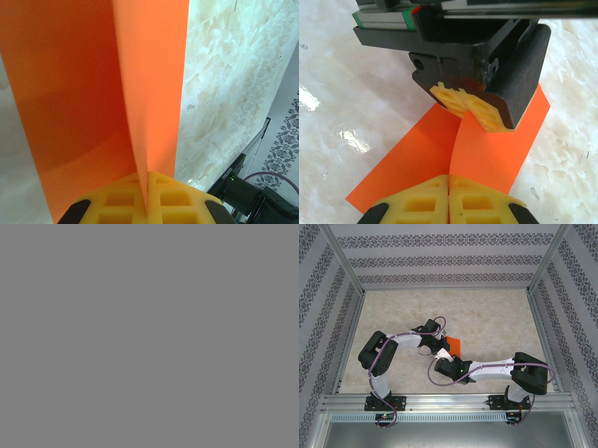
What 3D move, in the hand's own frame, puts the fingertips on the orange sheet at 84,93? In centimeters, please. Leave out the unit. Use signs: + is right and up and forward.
(-3.0, +4.3, +1.1)
